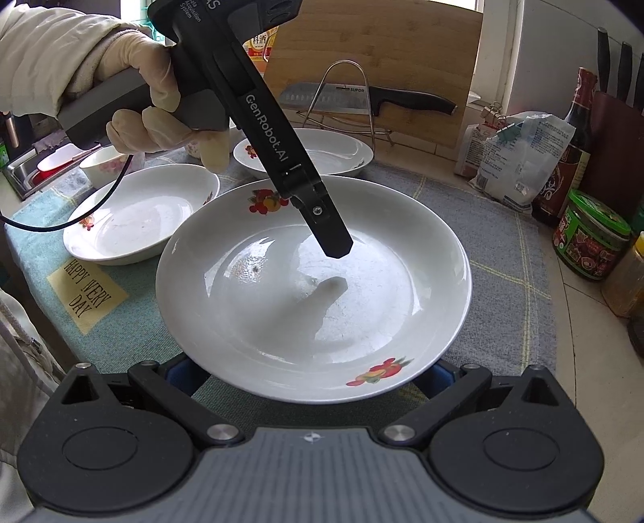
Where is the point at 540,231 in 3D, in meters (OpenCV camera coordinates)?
(0.311, -0.060, 0.316)

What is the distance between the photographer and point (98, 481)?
0.107ft

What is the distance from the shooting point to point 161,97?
0.415 feet

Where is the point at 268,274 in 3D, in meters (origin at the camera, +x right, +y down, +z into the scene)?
(-0.025, 0.000, 0.176)

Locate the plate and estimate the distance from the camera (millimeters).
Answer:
(282, 322), 153 millimeters

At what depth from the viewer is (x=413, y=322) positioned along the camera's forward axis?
14.5 centimetres

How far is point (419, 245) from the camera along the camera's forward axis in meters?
0.176

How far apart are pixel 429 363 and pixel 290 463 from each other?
0.072 m

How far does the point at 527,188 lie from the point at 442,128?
14.5 centimetres

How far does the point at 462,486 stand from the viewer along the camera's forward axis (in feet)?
0.119

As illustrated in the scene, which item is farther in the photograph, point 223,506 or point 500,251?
point 500,251

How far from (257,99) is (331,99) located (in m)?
0.366

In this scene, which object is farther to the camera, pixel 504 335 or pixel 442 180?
pixel 442 180

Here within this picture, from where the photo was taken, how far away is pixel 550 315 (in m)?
0.210

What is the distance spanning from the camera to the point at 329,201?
0.460 feet

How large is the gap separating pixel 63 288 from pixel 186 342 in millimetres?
218

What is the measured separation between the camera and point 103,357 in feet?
0.568

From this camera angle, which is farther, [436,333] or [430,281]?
[430,281]
